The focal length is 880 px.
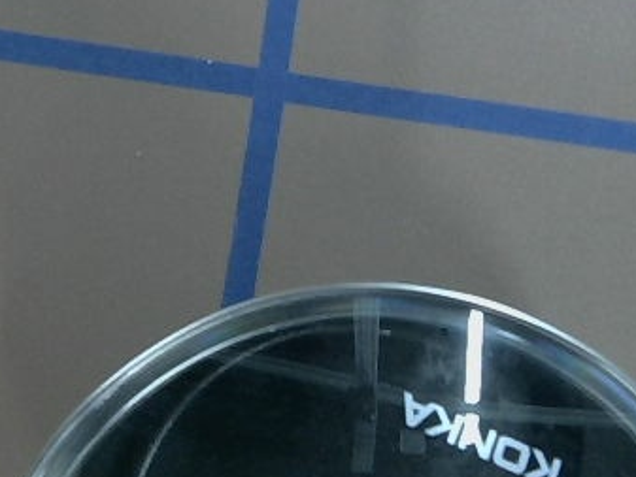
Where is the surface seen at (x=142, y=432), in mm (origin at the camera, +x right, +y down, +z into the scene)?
(-46, 51, 231)

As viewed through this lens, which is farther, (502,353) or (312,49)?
(312,49)

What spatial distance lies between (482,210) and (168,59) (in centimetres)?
11.3

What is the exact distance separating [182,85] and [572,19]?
13.0cm

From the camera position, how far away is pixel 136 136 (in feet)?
0.94

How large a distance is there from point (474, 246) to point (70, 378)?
0.451ft

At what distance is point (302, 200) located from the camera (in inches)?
11.24

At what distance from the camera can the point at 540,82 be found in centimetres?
28.6

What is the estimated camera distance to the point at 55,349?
28.5 cm

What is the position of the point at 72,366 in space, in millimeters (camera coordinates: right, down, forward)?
(-79, 41, 285)

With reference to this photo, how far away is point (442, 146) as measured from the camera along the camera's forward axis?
0.29 metres

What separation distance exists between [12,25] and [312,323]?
147 mm

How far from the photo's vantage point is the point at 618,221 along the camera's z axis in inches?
11.16

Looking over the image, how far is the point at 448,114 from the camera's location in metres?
0.29

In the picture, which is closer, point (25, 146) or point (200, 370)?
point (200, 370)

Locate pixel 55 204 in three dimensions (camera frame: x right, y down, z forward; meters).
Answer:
(-0.085, -0.011, 0.287)

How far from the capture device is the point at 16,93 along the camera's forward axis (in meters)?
0.29

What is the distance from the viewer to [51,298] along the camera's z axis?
28.6 cm

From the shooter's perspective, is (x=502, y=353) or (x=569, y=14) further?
(x=569, y=14)

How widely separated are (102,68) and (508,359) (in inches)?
6.28
